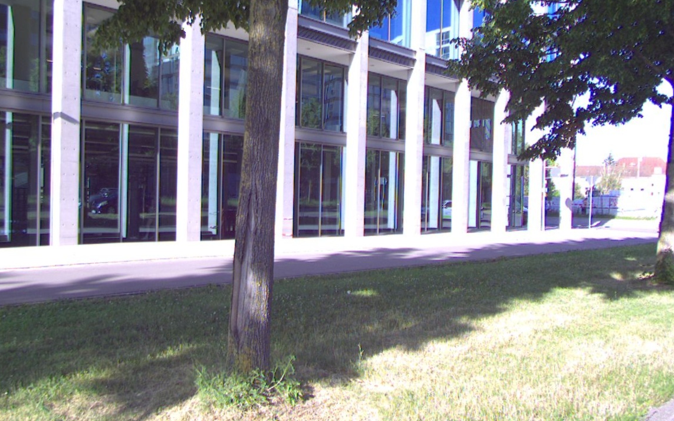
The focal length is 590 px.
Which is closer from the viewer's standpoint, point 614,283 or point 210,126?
point 614,283

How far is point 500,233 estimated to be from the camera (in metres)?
26.3

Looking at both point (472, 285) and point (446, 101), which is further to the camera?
point (446, 101)

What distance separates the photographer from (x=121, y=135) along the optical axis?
16.6 metres

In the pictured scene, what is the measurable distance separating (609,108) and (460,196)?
13756 millimetres

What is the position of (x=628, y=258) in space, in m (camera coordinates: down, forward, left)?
(1.12, 15.65, -7.05)

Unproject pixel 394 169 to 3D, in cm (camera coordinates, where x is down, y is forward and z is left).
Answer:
(-198, 2995, -274)

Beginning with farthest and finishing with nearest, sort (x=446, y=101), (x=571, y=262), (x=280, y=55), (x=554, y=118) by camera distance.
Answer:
(x=446, y=101), (x=571, y=262), (x=554, y=118), (x=280, y=55)

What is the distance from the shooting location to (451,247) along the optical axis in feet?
60.5

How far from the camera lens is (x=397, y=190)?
29.8m

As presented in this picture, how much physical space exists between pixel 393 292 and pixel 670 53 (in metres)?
8.56

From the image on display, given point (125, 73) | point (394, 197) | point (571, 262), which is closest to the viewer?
point (571, 262)

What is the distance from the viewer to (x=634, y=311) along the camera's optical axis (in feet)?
26.4

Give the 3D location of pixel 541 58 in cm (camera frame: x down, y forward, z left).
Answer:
(-294, 1244, -403)

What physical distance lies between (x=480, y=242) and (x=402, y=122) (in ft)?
33.9

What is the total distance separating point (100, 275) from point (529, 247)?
48.3 feet

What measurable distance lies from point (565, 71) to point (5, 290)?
37.2 ft

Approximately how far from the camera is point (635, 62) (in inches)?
489

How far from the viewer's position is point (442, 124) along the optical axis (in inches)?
1283

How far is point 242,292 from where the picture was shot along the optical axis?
863 cm

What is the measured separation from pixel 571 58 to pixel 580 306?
593cm

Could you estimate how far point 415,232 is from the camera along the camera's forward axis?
24.6 metres

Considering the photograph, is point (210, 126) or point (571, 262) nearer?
point (571, 262)
